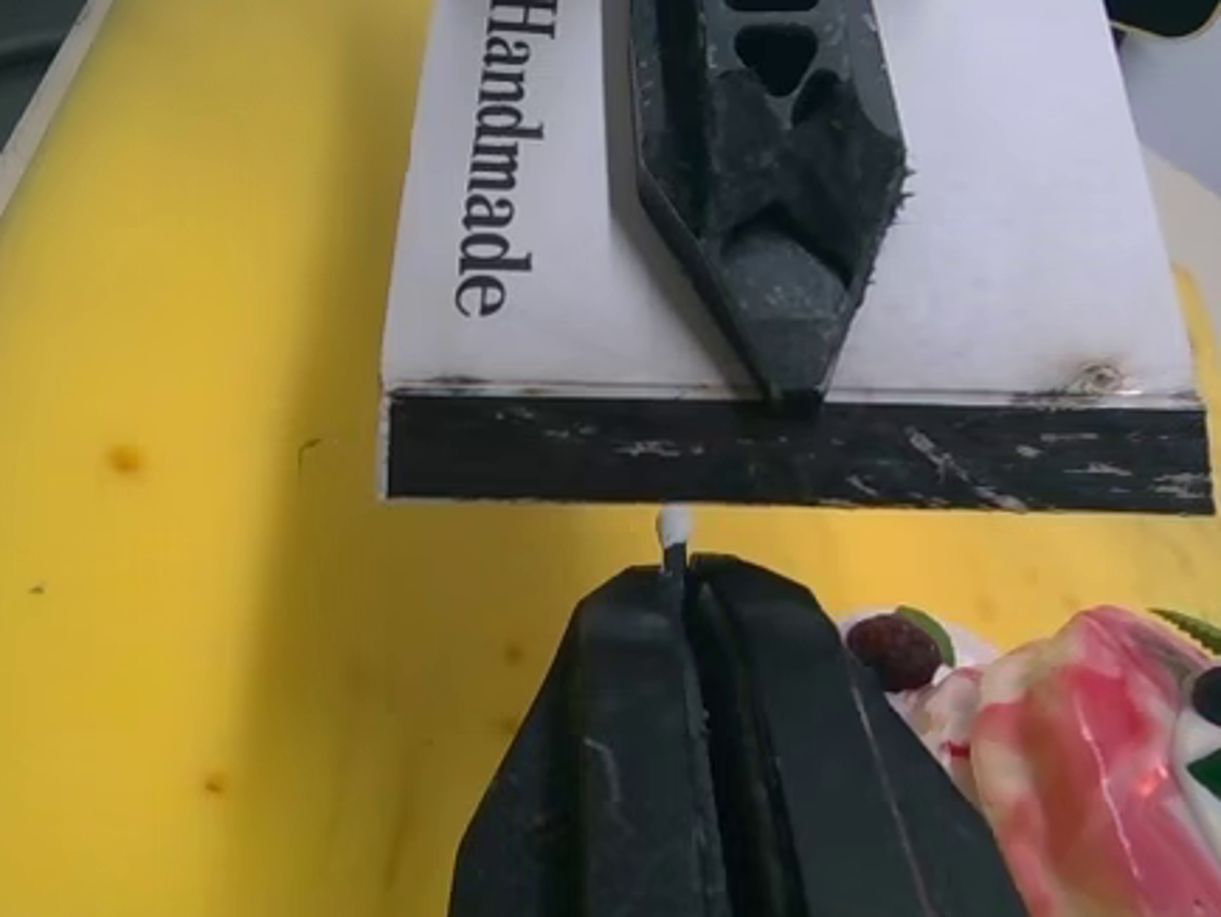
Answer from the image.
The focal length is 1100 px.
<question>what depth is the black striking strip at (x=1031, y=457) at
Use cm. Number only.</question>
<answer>10.8</answer>
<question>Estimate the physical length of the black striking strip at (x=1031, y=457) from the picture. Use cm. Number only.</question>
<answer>8.2</answer>
